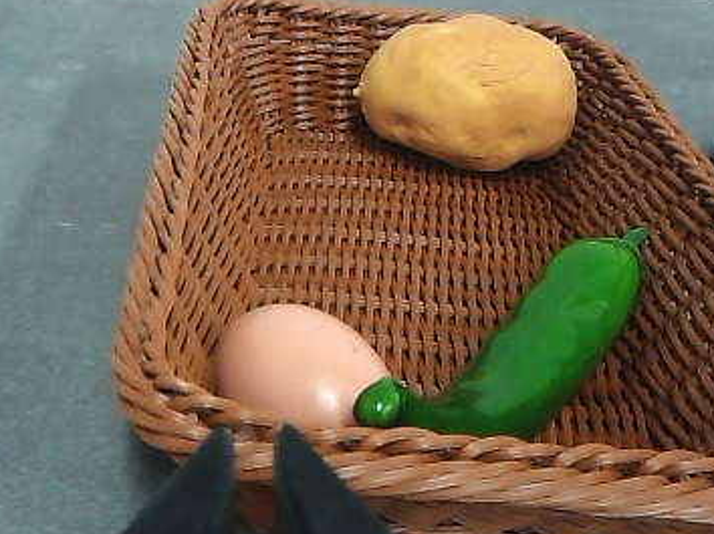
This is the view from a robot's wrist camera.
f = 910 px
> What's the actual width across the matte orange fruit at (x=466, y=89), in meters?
0.091 meters
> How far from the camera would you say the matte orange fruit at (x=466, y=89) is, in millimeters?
379 millimeters
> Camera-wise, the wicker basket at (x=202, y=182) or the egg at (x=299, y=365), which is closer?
the egg
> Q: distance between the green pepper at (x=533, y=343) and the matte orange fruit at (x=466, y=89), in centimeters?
13.6 centimeters
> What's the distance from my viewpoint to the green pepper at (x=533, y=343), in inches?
11.0 inches
